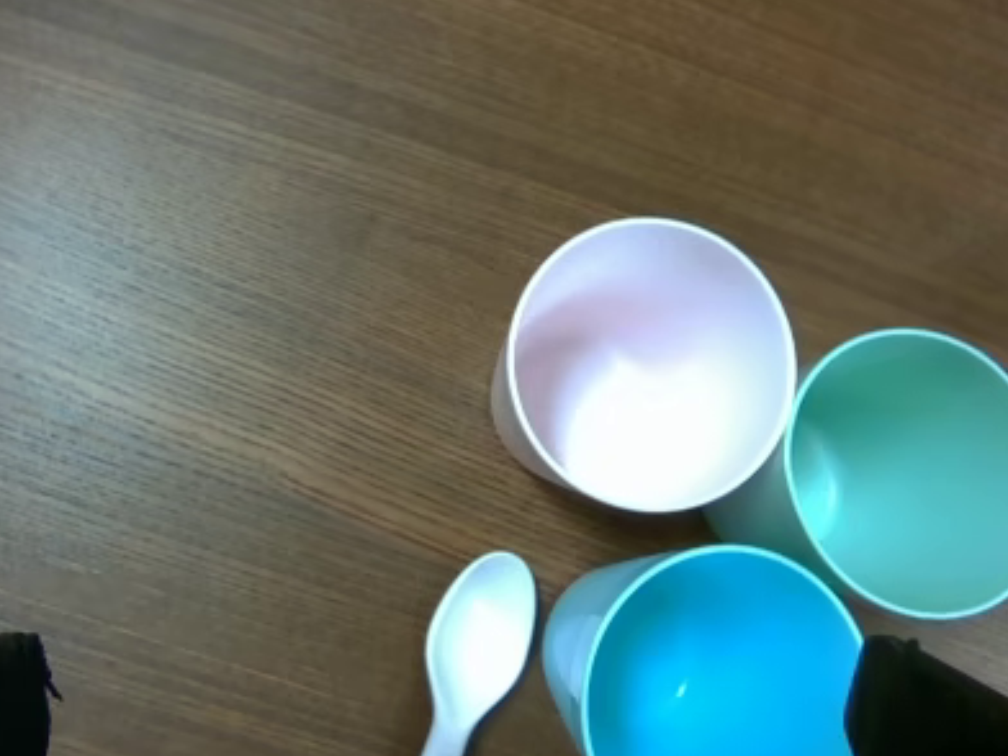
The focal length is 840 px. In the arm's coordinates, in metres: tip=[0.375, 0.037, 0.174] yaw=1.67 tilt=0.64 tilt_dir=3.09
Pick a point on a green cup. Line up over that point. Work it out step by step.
Green cup: pixel (901, 495)
Going straight down, the gripper lands at: (385, 581)
Offset right in the image ≈ 0.162 m
Offset up in the image ≈ 0.030 m
Image right, in the arm's axes = (cos(yaw), sin(yaw)) = (cos(1.67), sin(1.67)) = (-0.099, 0.995)
Image up, in the arm's axes = (-sin(yaw), cos(yaw)) = (-0.995, -0.099)
Move = offset right × image right + offset up × image up = 0.162 × (-0.099, 0.995) + 0.030 × (-0.995, -0.099) = (-0.046, 0.158) m
New position = tip + move = (0.375, 0.037) + (-0.046, 0.158) = (0.329, 0.195) m
Distance to move = √((-0.046)² + 0.158²) = 0.165 m
Lined up to begin with (within 0.02 m)? 0.165 ≥ 0.02, so no
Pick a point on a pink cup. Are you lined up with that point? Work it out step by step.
Pink cup: pixel (644, 379)
Going straight down, the gripper lands at: (385, 581)
Offset right in the image ≈ 0.087 m
Offset up in the image ≈ 0.070 m
Image right, in the arm's axes = (cos(yaw), sin(yaw)) = (cos(1.67), sin(1.67)) = (-0.099, 0.995)
Image up, in the arm's axes = (-sin(yaw), cos(yaw)) = (-0.995, -0.099)
Move = offset right × image right + offset up × image up = 0.087 × (-0.099, 0.995) + 0.070 × (-0.995, -0.099) = (-0.078, 0.080) m
New position = tip + move = (0.375, 0.037) + (-0.078, 0.080) = (0.297, 0.117) m
Distance to move = √((-0.078)² + 0.080²) = 0.112 m
Lined up (within 0.02 m)? 0.112 ≥ 0.02, so no
